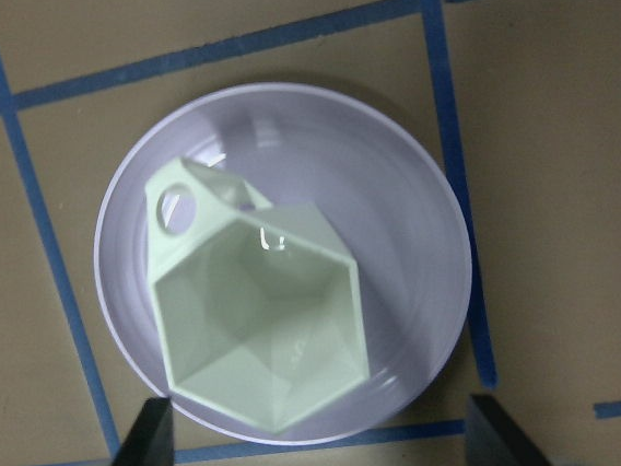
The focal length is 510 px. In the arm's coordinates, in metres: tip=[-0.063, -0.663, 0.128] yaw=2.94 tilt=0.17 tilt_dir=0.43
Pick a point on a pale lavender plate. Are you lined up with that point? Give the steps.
Pale lavender plate: at (389, 177)
Spot straight below the gripper: (337, 276)
Offset right in the picture ≈ 0.027 m
Offset up in the picture ≈ 0.058 m
Picture right, in the arm's axes = (cos(yaw), sin(yaw)) = (cos(2.94), sin(2.94)) = (-0.980, 0.200)
Picture up, in the arm's axes = (-sin(yaw), cos(yaw)) = (-0.200, -0.980)
Move = offset right × picture right + offset up × picture up = 0.027 × (-0.980, 0.200) + 0.058 × (-0.200, -0.980) = (-0.038, -0.051) m
Goal = tip + move = (-0.063, -0.663) + (-0.038, -0.051) = (-0.101, -0.714) m
Distance to move = √((-0.038)² + (-0.051)²) = 0.064 m
Lined up (within 0.02 m)? 0.064 ≥ 0.02, so no
